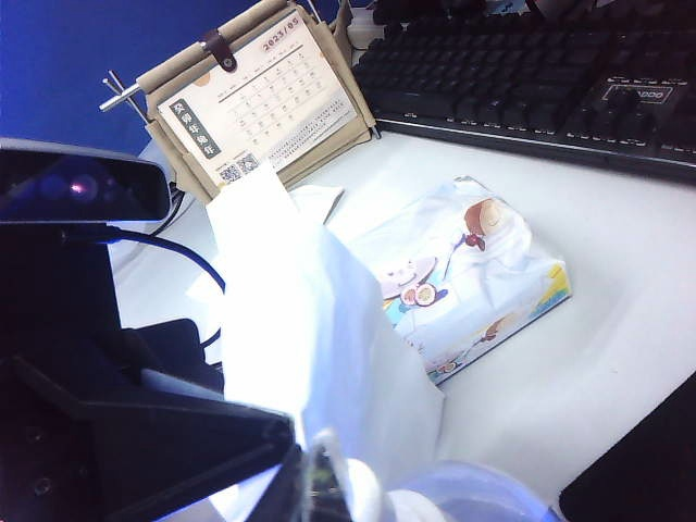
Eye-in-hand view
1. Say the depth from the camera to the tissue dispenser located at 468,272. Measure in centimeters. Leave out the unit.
26.9
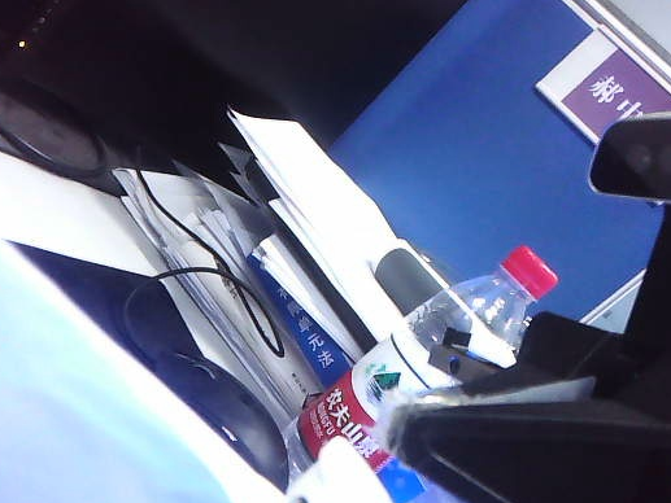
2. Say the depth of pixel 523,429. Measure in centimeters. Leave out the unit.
12.3
